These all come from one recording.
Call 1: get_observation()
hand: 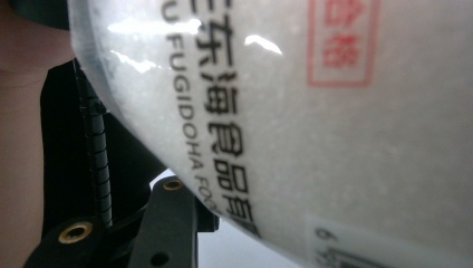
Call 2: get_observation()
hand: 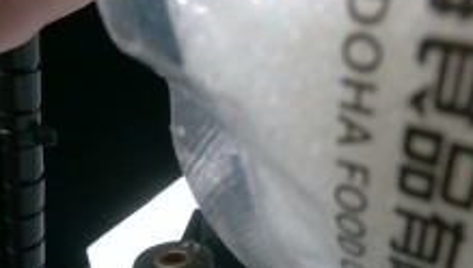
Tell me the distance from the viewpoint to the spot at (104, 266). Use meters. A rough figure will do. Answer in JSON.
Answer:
{"estimate_m": 0.38}
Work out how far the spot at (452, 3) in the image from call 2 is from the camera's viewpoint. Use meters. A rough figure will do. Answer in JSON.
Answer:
{"estimate_m": 0.04}
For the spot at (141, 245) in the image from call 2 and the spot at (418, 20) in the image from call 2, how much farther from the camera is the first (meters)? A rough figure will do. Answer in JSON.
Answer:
{"estimate_m": 0.33}
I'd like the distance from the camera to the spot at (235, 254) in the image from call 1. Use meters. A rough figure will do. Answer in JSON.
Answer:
{"estimate_m": 0.24}
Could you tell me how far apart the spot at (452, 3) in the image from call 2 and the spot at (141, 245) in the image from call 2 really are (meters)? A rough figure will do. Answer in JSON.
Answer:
{"estimate_m": 0.36}
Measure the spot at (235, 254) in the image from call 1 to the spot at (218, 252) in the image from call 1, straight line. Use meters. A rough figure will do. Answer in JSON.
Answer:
{"estimate_m": 0.02}
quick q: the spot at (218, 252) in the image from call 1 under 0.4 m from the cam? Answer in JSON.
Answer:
{"estimate": true}
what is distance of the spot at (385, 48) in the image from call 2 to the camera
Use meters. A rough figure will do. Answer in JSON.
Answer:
{"estimate_m": 0.05}
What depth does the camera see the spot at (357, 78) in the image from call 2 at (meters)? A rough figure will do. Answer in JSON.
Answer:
{"estimate_m": 0.05}
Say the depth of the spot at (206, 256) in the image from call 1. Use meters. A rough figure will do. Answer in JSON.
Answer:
{"estimate_m": 0.25}
